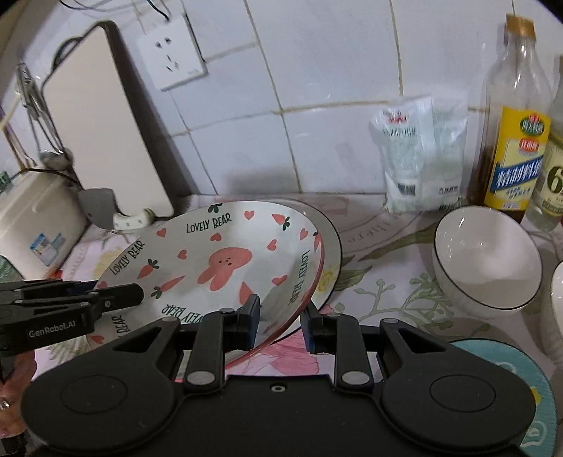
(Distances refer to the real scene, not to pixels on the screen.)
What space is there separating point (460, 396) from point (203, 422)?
0.058 m

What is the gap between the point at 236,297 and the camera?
0.586ft

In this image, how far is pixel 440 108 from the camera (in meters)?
0.214

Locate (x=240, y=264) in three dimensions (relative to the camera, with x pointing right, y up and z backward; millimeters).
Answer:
(-30, -16, -206)

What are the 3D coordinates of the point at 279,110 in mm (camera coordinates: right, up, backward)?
(2, 169, -300)

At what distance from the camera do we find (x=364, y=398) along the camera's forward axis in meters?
0.051

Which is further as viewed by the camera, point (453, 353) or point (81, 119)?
point (81, 119)

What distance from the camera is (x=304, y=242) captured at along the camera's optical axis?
0.598 ft

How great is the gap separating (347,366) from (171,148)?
1.399 feet

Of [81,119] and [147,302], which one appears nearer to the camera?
[147,302]

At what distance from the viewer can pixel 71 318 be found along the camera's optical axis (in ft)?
0.390

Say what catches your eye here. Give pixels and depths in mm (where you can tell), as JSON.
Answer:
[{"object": "white bag", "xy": [418, 154], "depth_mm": 247}, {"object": "teal patterned plate", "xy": [527, 370]}, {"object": "white bowl", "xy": [487, 260], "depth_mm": 227}]

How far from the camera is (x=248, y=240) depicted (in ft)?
0.725

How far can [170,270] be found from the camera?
213mm

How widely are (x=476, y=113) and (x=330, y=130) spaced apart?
0.191 meters

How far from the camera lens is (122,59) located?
25.9 cm

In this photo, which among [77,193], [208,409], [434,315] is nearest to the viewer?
[208,409]

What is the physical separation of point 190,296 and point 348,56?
0.934ft
